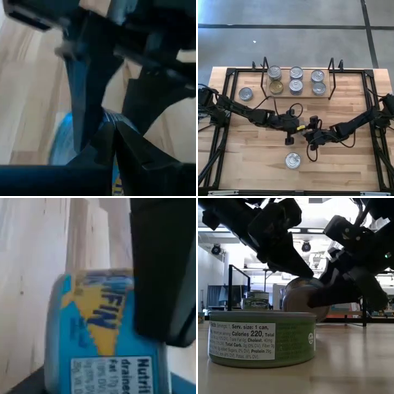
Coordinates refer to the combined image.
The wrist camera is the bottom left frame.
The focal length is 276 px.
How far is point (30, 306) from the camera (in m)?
0.179
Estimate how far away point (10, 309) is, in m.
0.170
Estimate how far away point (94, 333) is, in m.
0.075
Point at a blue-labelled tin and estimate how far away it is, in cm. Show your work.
Position in the image: (109, 342)
Edges: (44, 372), (168, 372)
Size in the image = 168 − 44 = 124 px
True size ≈ 3.4 cm
Distance = focal length × true size ÷ size in the image = 276 × 3.4 ÷ 124 = 7.6 cm
